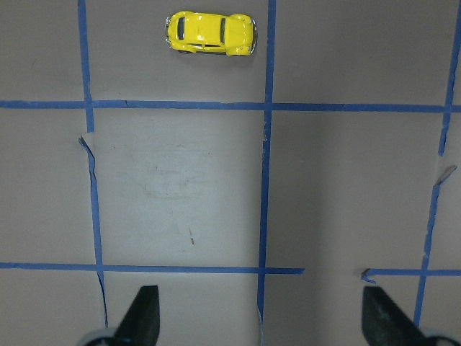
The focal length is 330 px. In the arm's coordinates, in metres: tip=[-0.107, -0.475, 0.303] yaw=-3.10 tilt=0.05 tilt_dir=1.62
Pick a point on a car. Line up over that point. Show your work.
Car: at (210, 34)
Where the gripper would land: (242, 179)
Offset right in the image ≈ -0.037 m
Offset up in the image ≈ 0.186 m
Image right, in the arm's axes = (cos(yaw), sin(yaw)) = (cos(-3.10), sin(-3.10)) = (-0.999, -0.042)
Image up, in the arm's axes = (-sin(yaw), cos(yaw)) = (0.042, -0.999)
Move = offset right * image right + offset up * image up = -0.037 * (-0.999, -0.042) + 0.186 * (0.042, -0.999) = (0.045, -0.184) m
Goal = tip + move = (-0.107, -0.475) + (0.045, -0.184) = (-0.062, -0.659) m
Length of the move = sqrt(0.045^2 + (-0.184)^2) = 0.189 m
Already lined up (within 0.02 m)? 0.189 >= 0.02, so no
